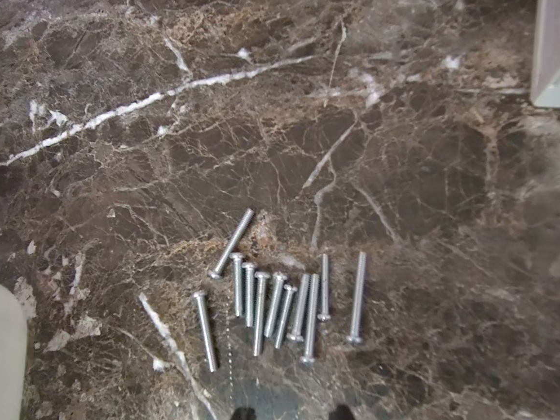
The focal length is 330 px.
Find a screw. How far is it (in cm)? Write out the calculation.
Location: (249, 212)
Opposite edges: (212, 278), (253, 211)
Apparent size = √((253 - 212)² + (278 - 211)²) = 79 px
Actual size ≈ 4.3 cm
Depth = focal length × actual size / apparent size = 330 × 4.3 / 79 = 18.0 cm
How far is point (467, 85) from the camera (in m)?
0.173
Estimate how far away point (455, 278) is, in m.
0.162
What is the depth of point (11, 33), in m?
0.282
